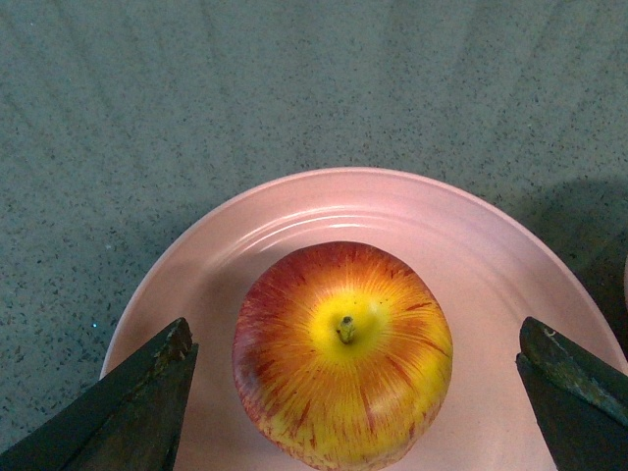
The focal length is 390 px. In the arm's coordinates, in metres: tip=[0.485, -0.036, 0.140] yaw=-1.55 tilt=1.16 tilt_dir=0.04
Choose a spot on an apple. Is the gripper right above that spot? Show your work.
Apple: pixel (343, 350)
Going straight down, the gripper lands at: (345, 338)
Gap right in the picture ≈ -0.001 m
Gap up in the picture ≈ -0.003 m
Picture right, in the arm's axes = (cos(yaw), sin(yaw)) = (cos(-1.55), sin(-1.55)) = (0.021, -1.000)
Picture up, in the arm's axes = (-sin(yaw), cos(yaw)) = (1.000, 0.021)
Move = gap right × picture right + gap up × picture up = -0.001 × (0.021, -1.000) + (-0.003) × (1.000, 0.021) = (-0.003, 0.001) m
Target = tip + move = (0.485, -0.036) + (-0.003, 0.001) = (0.482, -0.035) m
Length of the move = √((-0.003)² + 0.001²) = 0.003 m
Lined up (within 0.02 m)? 0.003 < 0.02, so yes
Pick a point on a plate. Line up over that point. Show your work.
Plate: pixel (492, 275)
Going straight down, the gripper lands at: (345, 338)
Gap right in the picture ≈ 0.072 m
Gap up in the picture ≈ 0.053 m
Picture right, in the arm's axes = (cos(yaw), sin(yaw)) = (cos(-1.55), sin(-1.55)) = (0.021, -1.000)
Picture up, in the arm's axes = (-sin(yaw), cos(yaw)) = (1.000, 0.021)
Move = gap right × picture right + gap up × picture up = 0.072 × (0.021, -1.000) + 0.053 × (1.000, 0.021) = (0.055, -0.071) m
Target = tip + move = (0.485, -0.036) + (0.055, -0.071) = (0.540, -0.107) m
Length of the move = √(0.055² + (-0.071)²) = 0.090 m
Lined up already (within 0.02 m)? 0.090 ≥ 0.02, so no
